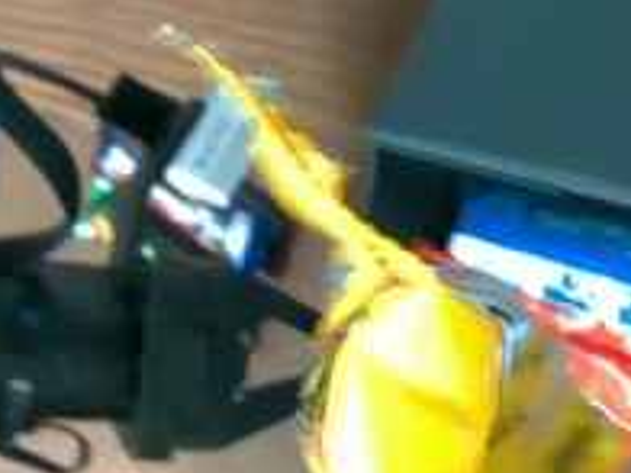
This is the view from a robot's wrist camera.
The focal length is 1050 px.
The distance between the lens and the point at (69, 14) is 63.0 centimetres.
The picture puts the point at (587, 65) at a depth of 33.4 centimetres.
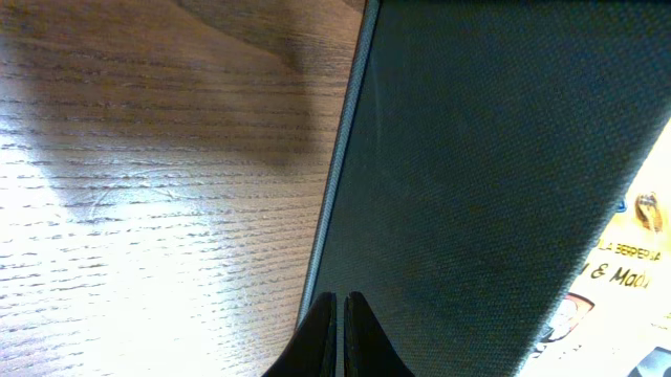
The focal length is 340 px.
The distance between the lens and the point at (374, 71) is 10.8 centimetres.
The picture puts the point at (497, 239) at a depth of 7.3 centimetres.
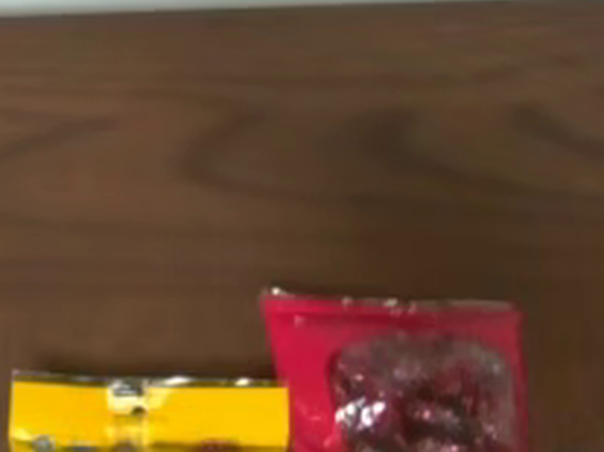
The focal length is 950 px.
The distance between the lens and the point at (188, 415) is 39.4 centimetres.
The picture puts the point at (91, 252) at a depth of 43.7 centimetres.
